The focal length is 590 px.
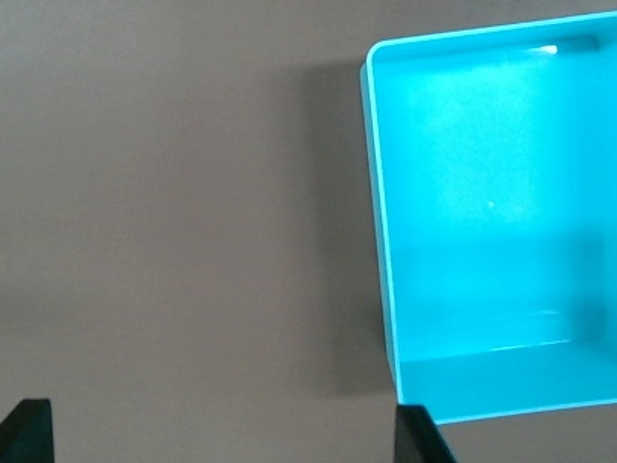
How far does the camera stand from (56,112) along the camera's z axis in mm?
528

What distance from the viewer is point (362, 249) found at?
1.895ft

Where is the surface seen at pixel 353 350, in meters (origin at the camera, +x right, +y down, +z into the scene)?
(0.045, 0.120, 0.601)

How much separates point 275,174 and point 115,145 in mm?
154

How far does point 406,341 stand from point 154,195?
289 millimetres

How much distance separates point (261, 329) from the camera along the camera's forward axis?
1.934 ft

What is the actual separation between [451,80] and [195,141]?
246mm

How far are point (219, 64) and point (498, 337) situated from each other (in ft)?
1.262

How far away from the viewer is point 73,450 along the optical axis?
60.6 centimetres

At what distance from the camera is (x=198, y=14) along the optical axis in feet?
1.698

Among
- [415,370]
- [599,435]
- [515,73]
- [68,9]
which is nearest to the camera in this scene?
[68,9]

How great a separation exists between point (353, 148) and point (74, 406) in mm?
387

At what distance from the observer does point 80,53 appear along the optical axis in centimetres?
51.8

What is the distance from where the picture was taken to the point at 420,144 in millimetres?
557

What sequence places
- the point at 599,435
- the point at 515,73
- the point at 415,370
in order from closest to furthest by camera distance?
the point at 515,73
the point at 415,370
the point at 599,435

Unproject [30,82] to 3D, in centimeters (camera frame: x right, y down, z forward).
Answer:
(-25.9, -13.9, 52.0)

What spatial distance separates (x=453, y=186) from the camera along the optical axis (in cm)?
56.8

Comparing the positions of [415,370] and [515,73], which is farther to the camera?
[415,370]

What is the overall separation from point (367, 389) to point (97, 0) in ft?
1.512

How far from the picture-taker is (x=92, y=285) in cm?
56.8

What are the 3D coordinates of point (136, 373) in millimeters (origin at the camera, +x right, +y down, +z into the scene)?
(-176, 144, 592)

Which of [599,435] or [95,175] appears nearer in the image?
[95,175]

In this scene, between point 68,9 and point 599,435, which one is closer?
point 68,9
